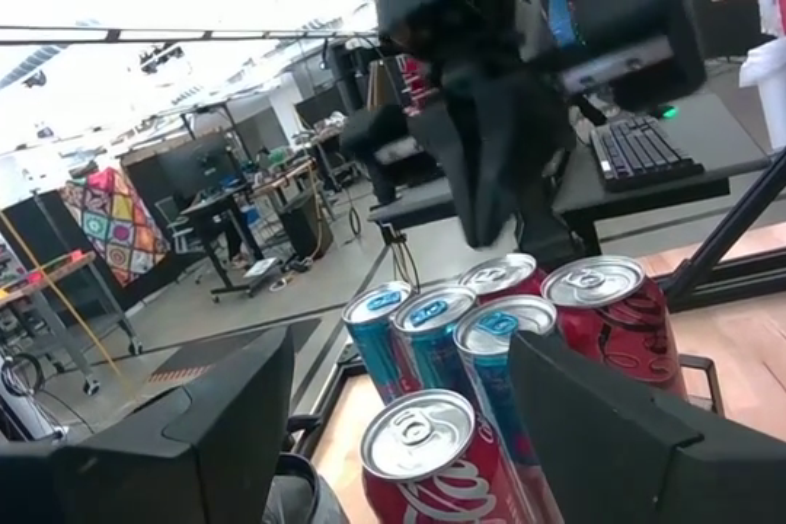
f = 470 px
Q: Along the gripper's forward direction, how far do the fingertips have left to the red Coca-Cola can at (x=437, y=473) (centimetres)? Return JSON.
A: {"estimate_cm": 4.8}
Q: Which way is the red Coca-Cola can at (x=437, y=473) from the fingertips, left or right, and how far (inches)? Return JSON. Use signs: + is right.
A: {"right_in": 0.8}
